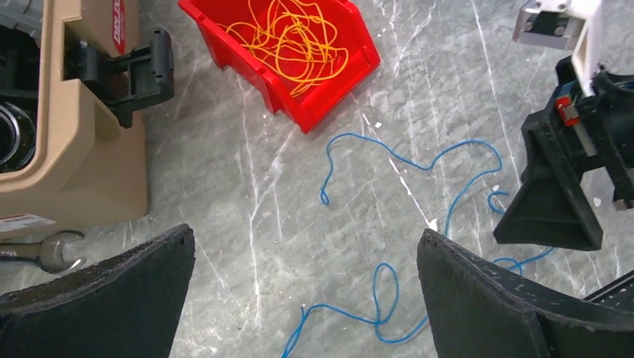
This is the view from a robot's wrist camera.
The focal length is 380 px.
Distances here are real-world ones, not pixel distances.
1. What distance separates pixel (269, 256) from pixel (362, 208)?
approx. 107 millimetres
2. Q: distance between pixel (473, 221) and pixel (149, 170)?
approx. 350 millimetres
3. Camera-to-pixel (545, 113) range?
approx. 233 millimetres
